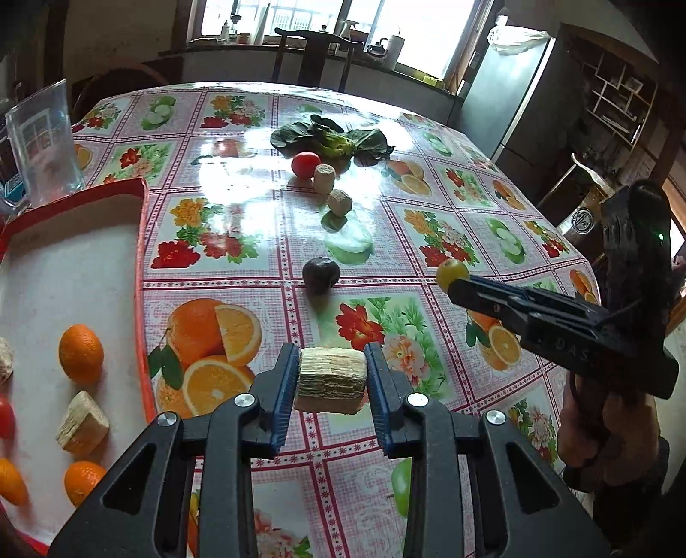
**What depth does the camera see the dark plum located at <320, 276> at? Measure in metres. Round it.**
The depth of the dark plum located at <320, 276> is 0.19 m.

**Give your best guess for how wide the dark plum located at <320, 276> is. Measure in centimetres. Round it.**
The estimated width of the dark plum located at <320, 276> is 3 cm.

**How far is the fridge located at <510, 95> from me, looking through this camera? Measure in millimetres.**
The fridge located at <510, 95> lies at roughly 933 mm from the camera.

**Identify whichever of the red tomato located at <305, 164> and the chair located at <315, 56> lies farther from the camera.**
For the red tomato located at <305, 164> versus the chair located at <315, 56>, the deeper object is the chair.

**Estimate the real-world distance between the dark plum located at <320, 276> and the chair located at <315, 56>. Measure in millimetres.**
Taking depth into account, the dark plum located at <320, 276> and the chair located at <315, 56> are 1412 mm apart.

